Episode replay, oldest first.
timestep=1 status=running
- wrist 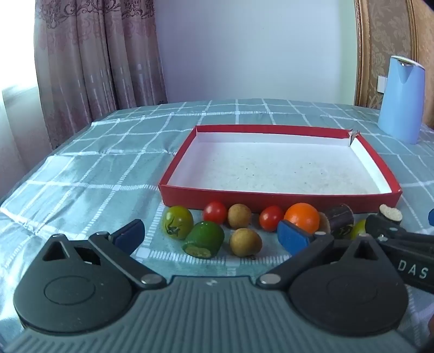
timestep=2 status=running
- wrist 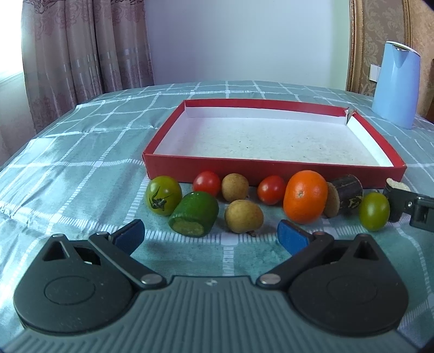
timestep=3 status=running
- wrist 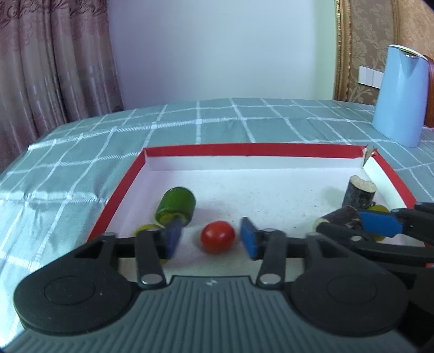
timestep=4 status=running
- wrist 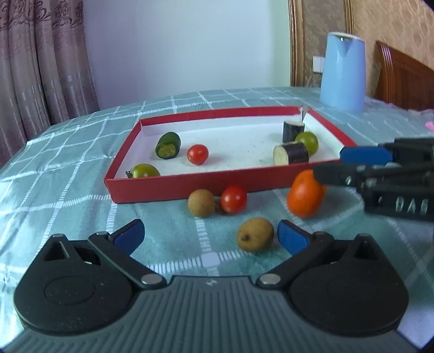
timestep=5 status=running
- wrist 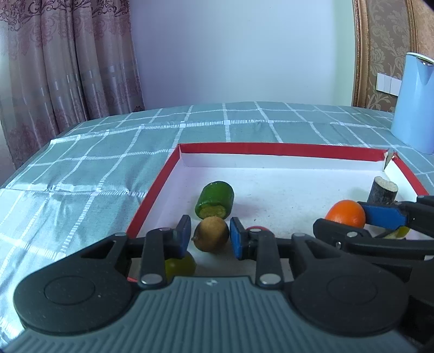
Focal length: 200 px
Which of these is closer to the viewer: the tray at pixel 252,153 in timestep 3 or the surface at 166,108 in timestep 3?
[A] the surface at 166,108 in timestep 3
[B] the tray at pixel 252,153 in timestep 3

[B] the tray at pixel 252,153 in timestep 3

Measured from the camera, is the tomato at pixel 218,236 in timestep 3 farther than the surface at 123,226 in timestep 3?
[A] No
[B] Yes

[A] No

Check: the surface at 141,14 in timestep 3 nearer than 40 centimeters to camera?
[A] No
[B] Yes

[A] No

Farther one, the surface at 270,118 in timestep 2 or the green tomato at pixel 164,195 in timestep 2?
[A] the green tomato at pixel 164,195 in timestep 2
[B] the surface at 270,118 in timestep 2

[B] the surface at 270,118 in timestep 2

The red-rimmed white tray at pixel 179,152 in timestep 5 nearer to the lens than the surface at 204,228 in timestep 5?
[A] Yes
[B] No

[B] No

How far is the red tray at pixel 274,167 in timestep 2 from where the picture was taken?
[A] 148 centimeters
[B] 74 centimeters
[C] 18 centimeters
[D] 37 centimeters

[C] 18 centimeters

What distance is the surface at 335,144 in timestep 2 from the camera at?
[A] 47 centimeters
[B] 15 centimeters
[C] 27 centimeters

[C] 27 centimeters

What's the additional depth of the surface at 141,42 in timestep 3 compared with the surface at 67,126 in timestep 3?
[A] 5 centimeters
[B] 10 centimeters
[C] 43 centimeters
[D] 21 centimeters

[C] 43 centimeters

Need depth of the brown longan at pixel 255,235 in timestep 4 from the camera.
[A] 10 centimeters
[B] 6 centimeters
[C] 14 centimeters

[C] 14 centimeters

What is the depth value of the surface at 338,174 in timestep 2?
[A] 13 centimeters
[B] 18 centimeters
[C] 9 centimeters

[B] 18 centimeters

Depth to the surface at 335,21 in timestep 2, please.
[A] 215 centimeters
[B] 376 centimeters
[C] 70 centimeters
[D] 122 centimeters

[C] 70 centimeters

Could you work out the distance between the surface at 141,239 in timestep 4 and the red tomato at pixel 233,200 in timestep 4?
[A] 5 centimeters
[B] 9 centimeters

[B] 9 centimeters

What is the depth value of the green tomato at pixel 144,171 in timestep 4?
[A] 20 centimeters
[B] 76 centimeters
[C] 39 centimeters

[A] 20 centimeters

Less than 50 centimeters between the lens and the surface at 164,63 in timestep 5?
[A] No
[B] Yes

[A] No

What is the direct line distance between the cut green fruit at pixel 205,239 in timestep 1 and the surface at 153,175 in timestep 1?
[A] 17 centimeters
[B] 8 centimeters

[A] 17 centimeters

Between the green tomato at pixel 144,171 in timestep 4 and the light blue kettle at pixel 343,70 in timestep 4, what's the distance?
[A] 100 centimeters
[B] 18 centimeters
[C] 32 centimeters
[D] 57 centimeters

[D] 57 centimeters

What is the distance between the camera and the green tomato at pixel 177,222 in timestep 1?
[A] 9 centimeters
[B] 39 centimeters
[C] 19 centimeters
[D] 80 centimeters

[C] 19 centimeters

